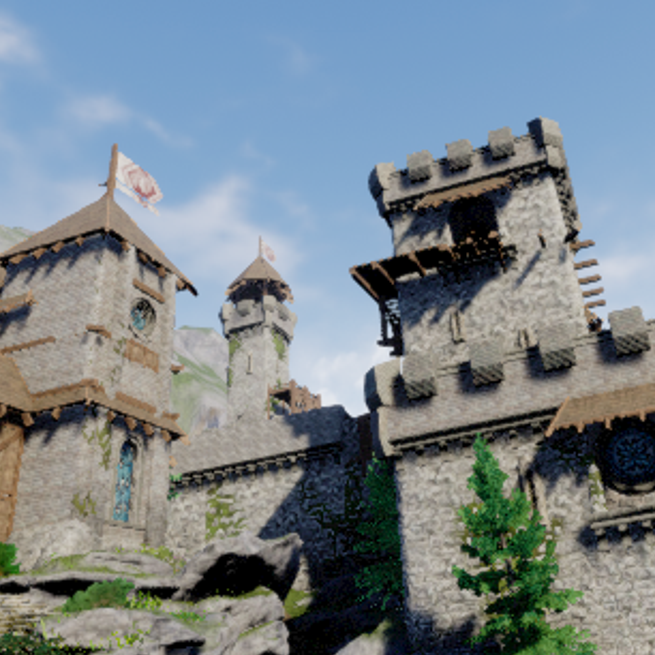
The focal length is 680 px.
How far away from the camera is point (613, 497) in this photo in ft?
81.8

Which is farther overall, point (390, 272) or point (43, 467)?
point (390, 272)

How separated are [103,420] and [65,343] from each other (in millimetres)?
4453

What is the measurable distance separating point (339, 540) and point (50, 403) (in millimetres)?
18659

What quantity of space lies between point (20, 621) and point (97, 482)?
1242cm

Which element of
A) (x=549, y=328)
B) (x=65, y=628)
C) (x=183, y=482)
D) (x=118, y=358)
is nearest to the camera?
(x=65, y=628)

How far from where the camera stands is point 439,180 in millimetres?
39774

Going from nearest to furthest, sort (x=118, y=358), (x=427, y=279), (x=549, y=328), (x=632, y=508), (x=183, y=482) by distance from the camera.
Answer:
(x=632, y=508), (x=549, y=328), (x=118, y=358), (x=427, y=279), (x=183, y=482)

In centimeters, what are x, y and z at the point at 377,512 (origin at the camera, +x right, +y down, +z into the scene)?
(291, 979, 3669)

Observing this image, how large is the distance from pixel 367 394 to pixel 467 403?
4.76 m

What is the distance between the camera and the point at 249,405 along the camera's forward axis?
77697 millimetres

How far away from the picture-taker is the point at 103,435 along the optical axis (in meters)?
33.6

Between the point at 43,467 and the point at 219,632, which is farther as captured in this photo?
the point at 43,467

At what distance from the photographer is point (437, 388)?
29.0m

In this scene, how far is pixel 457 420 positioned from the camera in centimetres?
2822

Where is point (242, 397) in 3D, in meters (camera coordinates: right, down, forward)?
(-8.50, 7.56, 78.53)

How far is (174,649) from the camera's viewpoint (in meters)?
22.9

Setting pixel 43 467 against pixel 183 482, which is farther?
pixel 183 482

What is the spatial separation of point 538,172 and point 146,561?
1091 inches

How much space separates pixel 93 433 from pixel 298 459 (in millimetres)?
16093

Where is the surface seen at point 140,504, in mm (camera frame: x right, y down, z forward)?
(-8395, 8288, 34903)

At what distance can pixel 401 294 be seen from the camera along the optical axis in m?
38.6

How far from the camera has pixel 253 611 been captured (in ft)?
102
